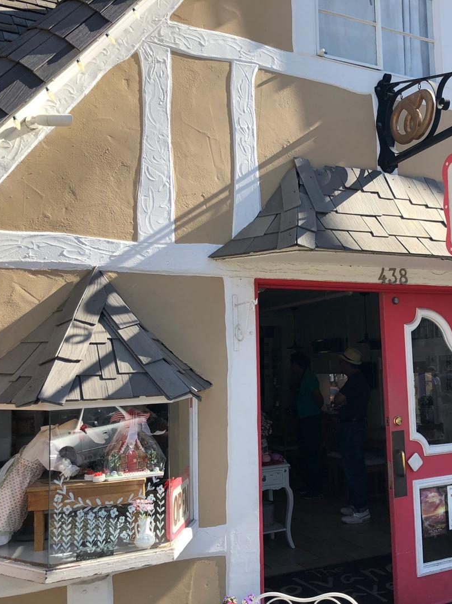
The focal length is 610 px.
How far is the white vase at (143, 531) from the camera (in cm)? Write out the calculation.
Endpoints: (145, 517), (145, 549)
True size ≈ 18.1 cm
Size in pixels = 549 - 517 = 32 px
Distance = focal length · true size / size in pixels = 610 · 18.1 / 32 = 345.0 cm
